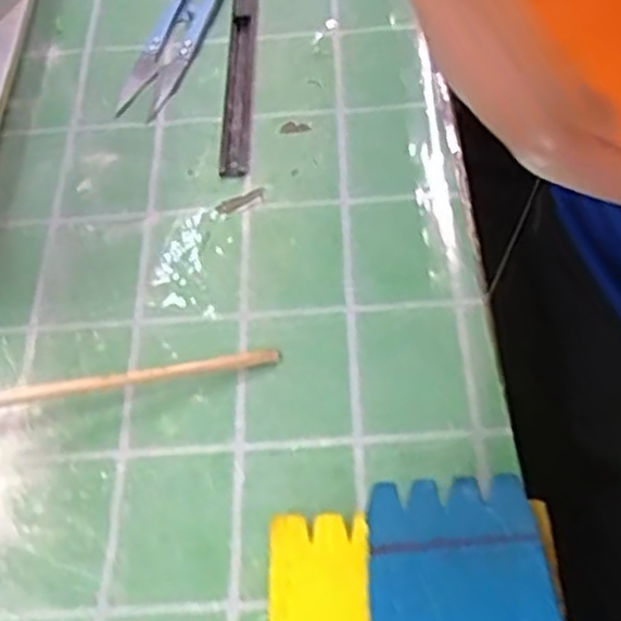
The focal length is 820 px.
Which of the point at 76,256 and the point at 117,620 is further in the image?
the point at 76,256

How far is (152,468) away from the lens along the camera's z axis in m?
0.275

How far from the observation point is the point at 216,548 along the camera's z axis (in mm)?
261

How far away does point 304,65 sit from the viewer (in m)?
0.355

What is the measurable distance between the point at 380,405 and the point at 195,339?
0.229ft

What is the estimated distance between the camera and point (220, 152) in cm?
33.6

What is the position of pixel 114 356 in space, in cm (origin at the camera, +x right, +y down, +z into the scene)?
(-6.9, 1.5, 29.6)

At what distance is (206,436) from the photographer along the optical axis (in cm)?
27.9

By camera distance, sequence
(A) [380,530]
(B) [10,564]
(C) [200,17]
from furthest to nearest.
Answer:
(C) [200,17], (B) [10,564], (A) [380,530]

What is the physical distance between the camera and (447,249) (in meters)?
0.304

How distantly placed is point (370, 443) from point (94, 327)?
109 mm

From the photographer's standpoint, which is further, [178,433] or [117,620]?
[178,433]

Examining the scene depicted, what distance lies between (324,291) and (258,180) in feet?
0.189

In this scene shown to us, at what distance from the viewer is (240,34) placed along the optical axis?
36.3 cm

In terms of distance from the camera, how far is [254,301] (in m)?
0.300

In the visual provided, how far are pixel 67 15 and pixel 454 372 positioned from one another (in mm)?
254

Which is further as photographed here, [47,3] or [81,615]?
[47,3]

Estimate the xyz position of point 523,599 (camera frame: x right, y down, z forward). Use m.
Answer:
(0.056, 0.075, 0.224)

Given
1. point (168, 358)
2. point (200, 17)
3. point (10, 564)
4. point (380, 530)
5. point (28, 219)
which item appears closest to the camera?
point (380, 530)

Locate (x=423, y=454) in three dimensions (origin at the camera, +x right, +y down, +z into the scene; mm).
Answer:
(36, 45, 269)

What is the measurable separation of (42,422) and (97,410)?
0.018 m

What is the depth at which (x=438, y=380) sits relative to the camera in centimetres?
28.0

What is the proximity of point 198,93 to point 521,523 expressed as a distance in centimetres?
22.1
